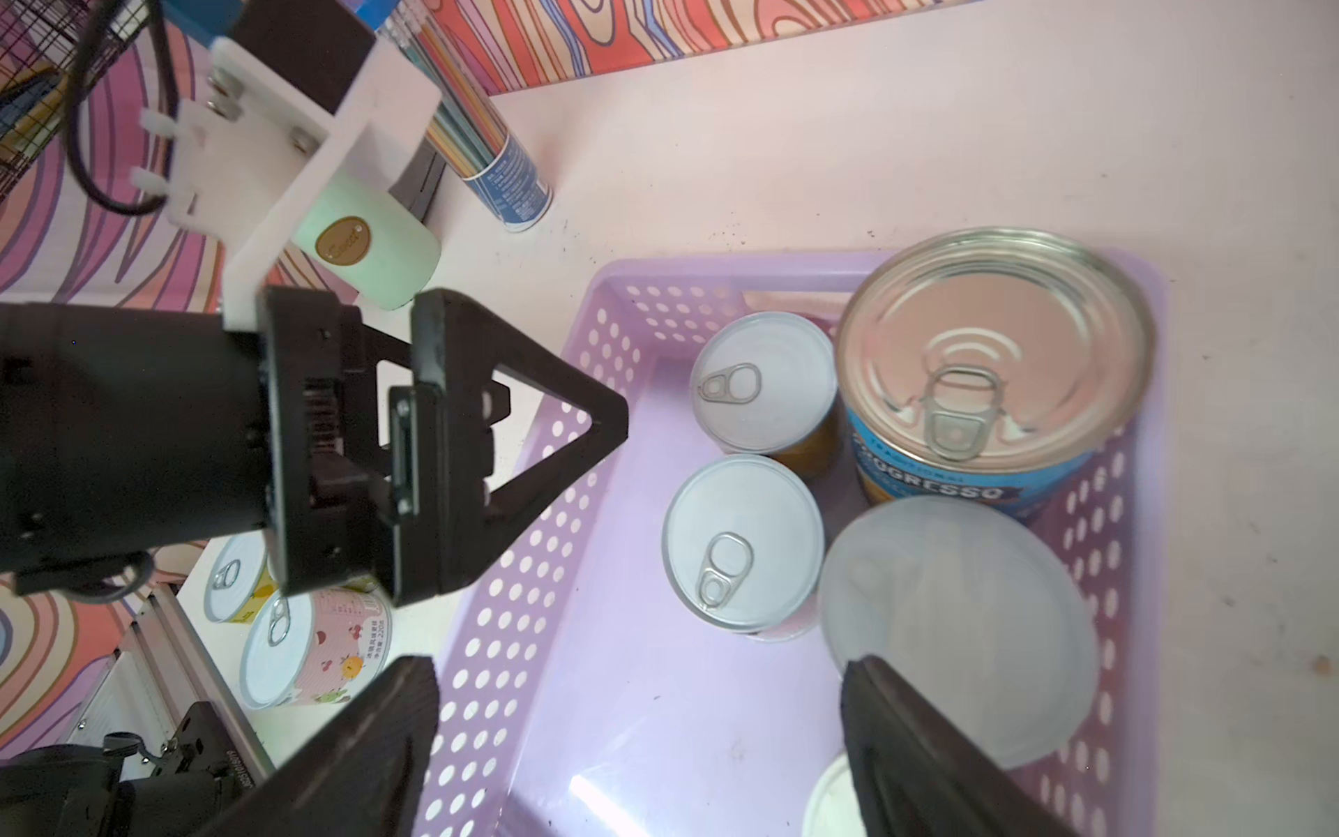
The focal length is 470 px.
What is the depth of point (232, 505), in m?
0.118
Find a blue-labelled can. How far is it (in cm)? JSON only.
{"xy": [994, 360], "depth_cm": 15.5}
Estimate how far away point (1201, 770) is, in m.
0.173
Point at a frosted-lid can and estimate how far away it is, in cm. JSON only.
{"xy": [955, 622], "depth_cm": 15.1}
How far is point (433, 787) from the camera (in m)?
0.236
